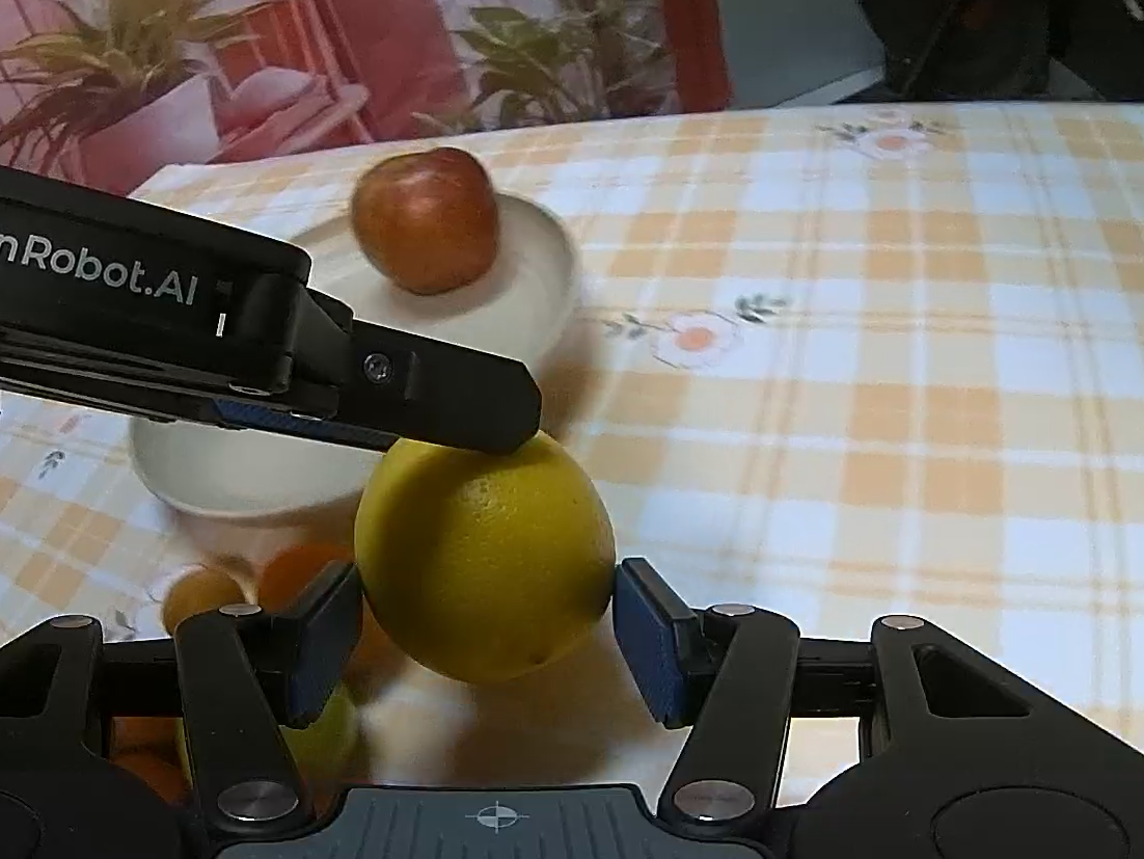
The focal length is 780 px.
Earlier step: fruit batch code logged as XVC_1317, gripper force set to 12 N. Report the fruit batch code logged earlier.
XVC_1317
Work out how far the checked table located at (991, 394) is from the camera's viewpoint. (Unit: cm)
20.7 cm.
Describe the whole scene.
A black robotic gripper holds a round yellow citrus fruit above a table covered with a checked, flowered cloth. Behind it, a reddish apple sits on a pale plate, and more fruit is partly hidden behind the gripper at the lower left. Potted plants and reddish furniture appear in the background.
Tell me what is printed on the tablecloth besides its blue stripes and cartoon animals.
There are no cartoon animals; it has flowers and checks.
Could a parallel gripper set to 9 cm close around the lemon located at (488, 560)? True or false?
True.
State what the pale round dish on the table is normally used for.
Holding or serving food.
